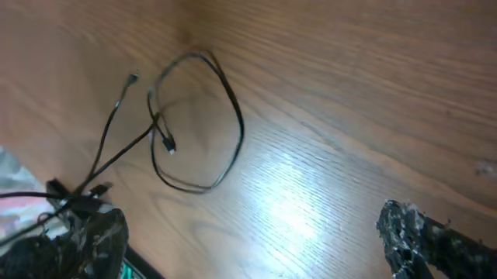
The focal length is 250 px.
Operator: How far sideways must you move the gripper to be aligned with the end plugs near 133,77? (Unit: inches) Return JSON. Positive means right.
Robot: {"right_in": -7}
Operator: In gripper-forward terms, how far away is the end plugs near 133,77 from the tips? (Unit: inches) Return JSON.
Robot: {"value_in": 14}
